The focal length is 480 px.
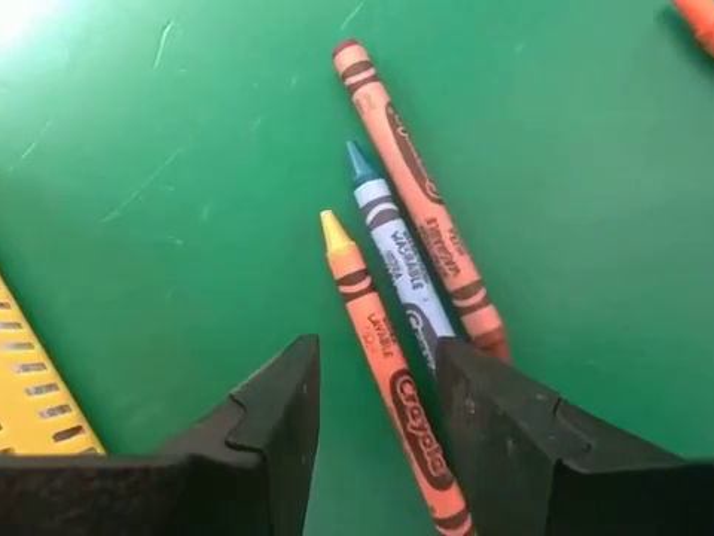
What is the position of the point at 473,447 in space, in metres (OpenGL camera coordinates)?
(0.020, -0.031, -0.084)

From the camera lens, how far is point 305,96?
13.0 cm

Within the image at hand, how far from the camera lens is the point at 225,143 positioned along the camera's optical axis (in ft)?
0.44

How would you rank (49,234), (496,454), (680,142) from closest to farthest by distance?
(496,454)
(680,142)
(49,234)

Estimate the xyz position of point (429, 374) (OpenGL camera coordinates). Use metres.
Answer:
(0.018, -0.026, -0.120)

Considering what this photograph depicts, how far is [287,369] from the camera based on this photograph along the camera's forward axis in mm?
84

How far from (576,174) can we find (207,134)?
0.10 m

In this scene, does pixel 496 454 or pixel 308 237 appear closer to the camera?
pixel 496 454

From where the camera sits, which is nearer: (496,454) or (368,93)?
(496,454)

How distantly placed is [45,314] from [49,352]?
11mm

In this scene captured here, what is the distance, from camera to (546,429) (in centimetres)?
6.6

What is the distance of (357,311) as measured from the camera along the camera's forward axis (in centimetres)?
11.7

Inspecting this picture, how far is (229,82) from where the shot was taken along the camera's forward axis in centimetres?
13.4

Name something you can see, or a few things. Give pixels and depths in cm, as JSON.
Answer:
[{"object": "blue crayon", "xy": [393, 255], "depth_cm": 11.5}, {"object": "orange crayon", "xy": [368, 322], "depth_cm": 11.7}]

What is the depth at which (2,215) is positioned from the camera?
0.14 metres

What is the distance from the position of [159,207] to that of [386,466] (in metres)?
0.09

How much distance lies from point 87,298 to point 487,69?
128mm

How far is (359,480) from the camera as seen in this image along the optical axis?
0.405 feet
